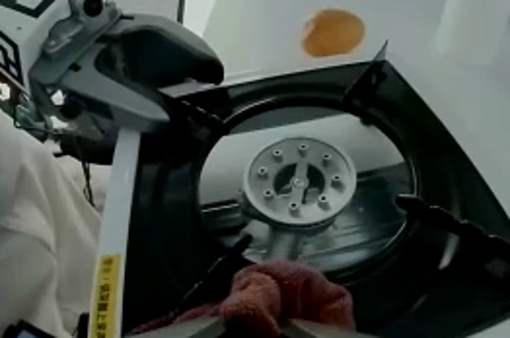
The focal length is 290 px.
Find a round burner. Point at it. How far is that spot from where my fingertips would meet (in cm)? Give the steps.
Where the fingertips would meet: pixel (235, 311), depth ~ 10.7 cm
Round burner: pixel (304, 183), depth ~ 18.3 cm
Forward = object depth - fingertip depth = 18.3 - 10.7 = 7.6 cm
Right of the fingertips ~ 3.9 cm
Down from the fingertips ~ -4.7 cm
Straight-line distance = sqrt(forward**2 + right**2 + down**2) = sqrt(7.6**2 + 3.9**2 + (-4.7)**2) = 9.7 cm
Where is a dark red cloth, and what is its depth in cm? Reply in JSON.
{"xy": [259, 319], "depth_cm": 9.6}
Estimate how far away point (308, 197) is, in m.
0.175
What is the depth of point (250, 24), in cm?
50.5
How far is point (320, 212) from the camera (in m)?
0.162
